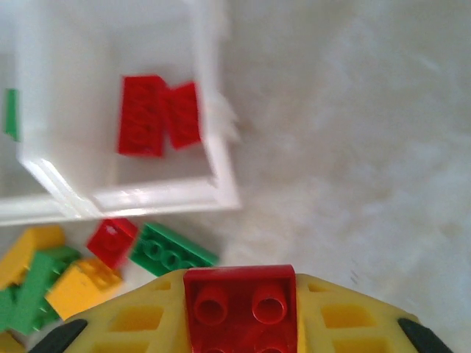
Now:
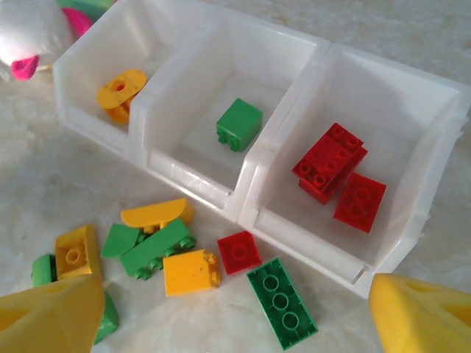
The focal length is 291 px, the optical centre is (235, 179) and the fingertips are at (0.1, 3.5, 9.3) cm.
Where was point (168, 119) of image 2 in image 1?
out of view
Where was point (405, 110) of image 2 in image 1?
out of view
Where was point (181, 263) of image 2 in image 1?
[63, 289]
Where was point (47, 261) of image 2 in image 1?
out of view
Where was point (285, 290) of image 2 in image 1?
[173, 247]
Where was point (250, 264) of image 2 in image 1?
[126, 246]
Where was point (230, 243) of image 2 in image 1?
[100, 240]
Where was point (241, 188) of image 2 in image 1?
[54, 188]
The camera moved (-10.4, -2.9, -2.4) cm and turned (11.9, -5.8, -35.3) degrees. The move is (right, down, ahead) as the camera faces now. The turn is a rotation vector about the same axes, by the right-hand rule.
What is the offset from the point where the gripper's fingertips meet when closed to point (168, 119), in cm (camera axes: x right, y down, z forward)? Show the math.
Same point in image 1: out of view, so can't triangulate
Estimated depth ≈ 28.8 cm
Right of the camera = (x - centre x) · depth / focal length = (168 - 235) · 28.8 / 291 = -6.6 cm
Down from the camera = (y - centre y) · depth / focal length = (119 - 179) · 28.8 / 291 = -5.9 cm
From the fingertips = (right, down, depth) - fingertips = (-6.6, -5.9, 28.8) - (0.1, 3.5, 9.3) = (-6.7, -9.4, 19.5) cm
Would closing now pinch that exact spot? no
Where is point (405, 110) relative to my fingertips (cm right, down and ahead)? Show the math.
Same point in image 1: out of view, so can't triangulate
Estimated depth ≈ 26.8 cm
Right of the camera ≈ 15.9 cm
Down from the camera ≈ -6.4 cm
From the fingertips = (right, down, depth) - fingertips = (15.9, -6.4, 26.8) - (0.1, 3.5, 9.3) = (15.8, -9.9, 17.5) cm
Would closing now pinch that exact spot? no
